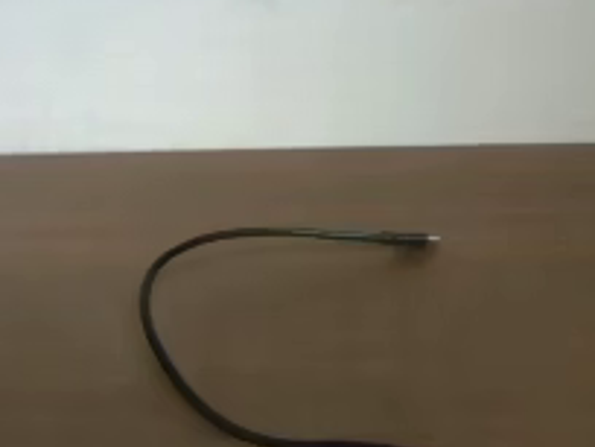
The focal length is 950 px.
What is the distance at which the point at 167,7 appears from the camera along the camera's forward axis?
1.992ft

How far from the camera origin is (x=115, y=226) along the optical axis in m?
0.561

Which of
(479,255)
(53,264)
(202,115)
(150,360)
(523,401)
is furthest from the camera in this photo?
(202,115)

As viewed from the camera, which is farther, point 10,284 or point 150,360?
point 10,284

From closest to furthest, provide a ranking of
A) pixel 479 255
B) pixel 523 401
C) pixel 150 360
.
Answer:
pixel 523 401 < pixel 150 360 < pixel 479 255

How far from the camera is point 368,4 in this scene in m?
0.590

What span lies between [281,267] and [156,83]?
0.189m

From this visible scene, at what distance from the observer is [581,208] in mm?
529

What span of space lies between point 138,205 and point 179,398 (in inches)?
7.67

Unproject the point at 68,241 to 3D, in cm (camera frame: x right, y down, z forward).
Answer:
(-12.2, 1.0, 54.8)

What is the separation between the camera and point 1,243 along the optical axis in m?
0.555

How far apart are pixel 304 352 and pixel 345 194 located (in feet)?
0.525

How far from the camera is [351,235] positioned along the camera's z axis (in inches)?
20.52

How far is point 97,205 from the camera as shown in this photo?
587mm

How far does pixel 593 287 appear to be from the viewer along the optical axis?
45.4cm

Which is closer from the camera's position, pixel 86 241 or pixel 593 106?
pixel 86 241

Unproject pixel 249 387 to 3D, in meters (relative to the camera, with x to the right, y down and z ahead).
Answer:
(-0.019, 0.070, 0.412)

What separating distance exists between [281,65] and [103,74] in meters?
0.113

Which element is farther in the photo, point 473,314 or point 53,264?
point 53,264

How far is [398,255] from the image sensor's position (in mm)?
500

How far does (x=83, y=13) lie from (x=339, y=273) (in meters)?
0.249

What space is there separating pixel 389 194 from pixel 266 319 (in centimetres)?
14.3

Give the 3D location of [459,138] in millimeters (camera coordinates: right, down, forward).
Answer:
(108, -56, 622)
